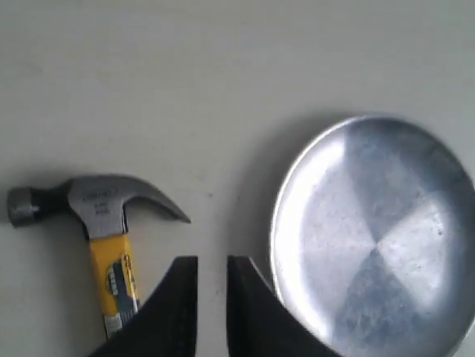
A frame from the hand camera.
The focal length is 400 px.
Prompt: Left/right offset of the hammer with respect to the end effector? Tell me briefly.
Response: 72 millimeters left, approximately.

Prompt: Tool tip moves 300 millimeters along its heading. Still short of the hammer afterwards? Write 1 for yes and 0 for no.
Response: 0

